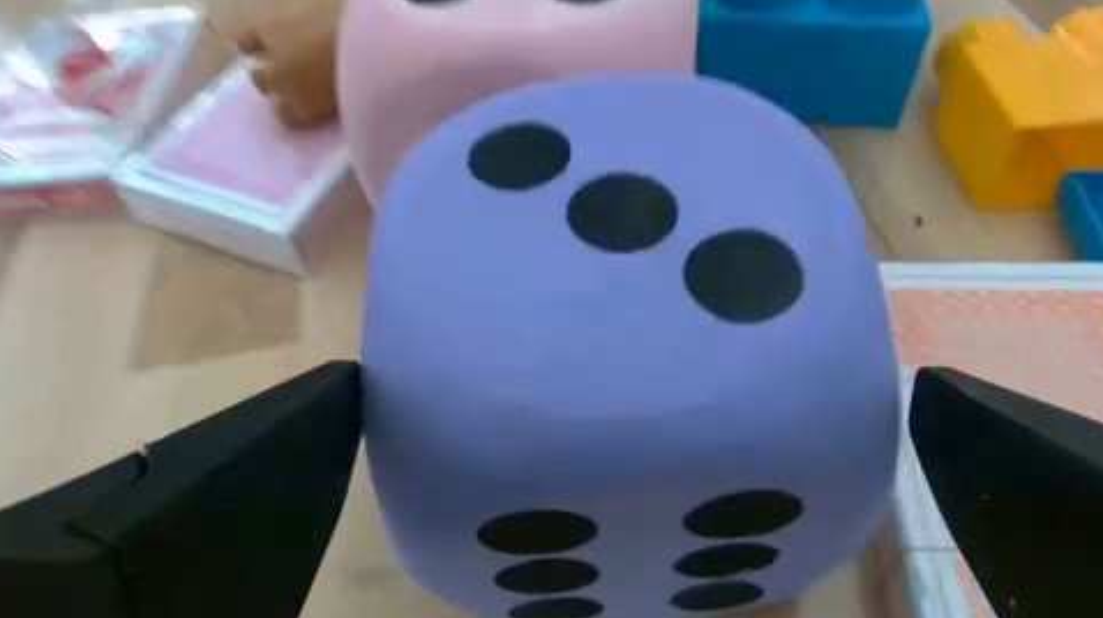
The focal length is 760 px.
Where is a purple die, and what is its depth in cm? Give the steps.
Pixel: (617, 287)
Edges: (363, 366), (891, 336)
Size in pixels = sqrt((891 - 363)**2 + (366 - 336)**2) = 529 px
Real size ~ 7.1 cm
Distance = focal length * real size / size in pixels = 760 * 7.1 / 529 = 10.2 cm
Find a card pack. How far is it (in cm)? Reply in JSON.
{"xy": [1032, 347], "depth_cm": 16.3}
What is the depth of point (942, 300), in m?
0.172
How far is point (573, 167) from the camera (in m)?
0.108
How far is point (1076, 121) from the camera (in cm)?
19.1
